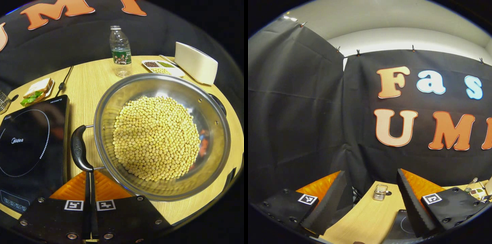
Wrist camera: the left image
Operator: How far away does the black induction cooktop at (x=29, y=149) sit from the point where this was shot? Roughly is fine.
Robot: 144 millimetres
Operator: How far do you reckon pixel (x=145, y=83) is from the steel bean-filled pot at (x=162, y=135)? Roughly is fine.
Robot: 138 millimetres
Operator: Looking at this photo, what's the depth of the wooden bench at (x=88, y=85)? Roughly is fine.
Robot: 330 millimetres
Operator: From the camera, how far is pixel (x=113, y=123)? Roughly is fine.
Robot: 223 millimetres
